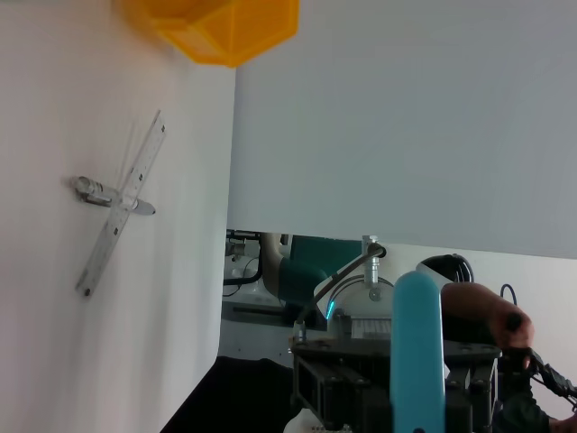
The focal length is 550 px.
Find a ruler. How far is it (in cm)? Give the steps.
Position in the image: (123, 205)
Edges: (81, 294), (162, 120)
Apparent size = √((162 − 81)² + (294 − 120)²) = 192 px
True size ≈ 15.7 cm
Depth = focal length × true size / apparent size = 550 × 15.7 / 192 = 45.0 cm
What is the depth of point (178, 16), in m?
0.396
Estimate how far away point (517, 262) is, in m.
2.344
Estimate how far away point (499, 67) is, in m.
0.787
